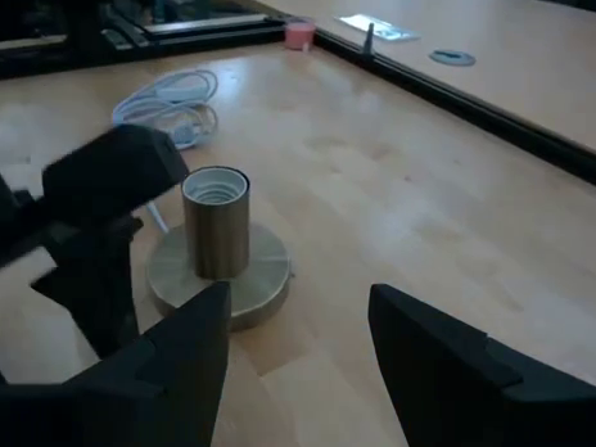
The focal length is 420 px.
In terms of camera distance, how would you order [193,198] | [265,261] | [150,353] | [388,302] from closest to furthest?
[150,353], [388,302], [193,198], [265,261]

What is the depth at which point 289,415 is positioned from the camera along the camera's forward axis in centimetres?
22.3

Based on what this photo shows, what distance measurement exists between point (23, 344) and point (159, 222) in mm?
131

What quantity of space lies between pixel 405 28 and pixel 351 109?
0.416 m

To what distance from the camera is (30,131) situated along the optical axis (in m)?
0.428

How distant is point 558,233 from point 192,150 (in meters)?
0.340

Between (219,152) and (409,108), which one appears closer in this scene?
(219,152)

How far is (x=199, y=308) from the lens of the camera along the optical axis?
0.084 meters

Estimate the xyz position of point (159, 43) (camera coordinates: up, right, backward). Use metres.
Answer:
(0.278, -0.213, -0.623)

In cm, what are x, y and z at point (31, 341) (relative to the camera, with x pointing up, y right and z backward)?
(-7.1, -16.2, -23.8)

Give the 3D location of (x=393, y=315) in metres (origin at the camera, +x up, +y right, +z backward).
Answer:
(-0.020, 0.020, -0.092)

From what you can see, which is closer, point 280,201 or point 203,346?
point 203,346

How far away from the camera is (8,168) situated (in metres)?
0.372

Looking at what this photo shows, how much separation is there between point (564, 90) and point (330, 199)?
0.456 m

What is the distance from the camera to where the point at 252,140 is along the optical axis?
1.475 feet

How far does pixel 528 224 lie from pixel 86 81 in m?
0.548

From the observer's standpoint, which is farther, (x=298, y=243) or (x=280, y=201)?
(x=280, y=201)

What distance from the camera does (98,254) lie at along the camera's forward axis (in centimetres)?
15.4

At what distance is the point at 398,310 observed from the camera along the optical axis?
89mm

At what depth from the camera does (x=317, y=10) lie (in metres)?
0.913

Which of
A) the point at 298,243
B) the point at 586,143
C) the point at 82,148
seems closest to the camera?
the point at 82,148

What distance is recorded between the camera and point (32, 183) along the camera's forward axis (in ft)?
1.173

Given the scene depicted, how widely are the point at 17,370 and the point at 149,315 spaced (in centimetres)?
7.9
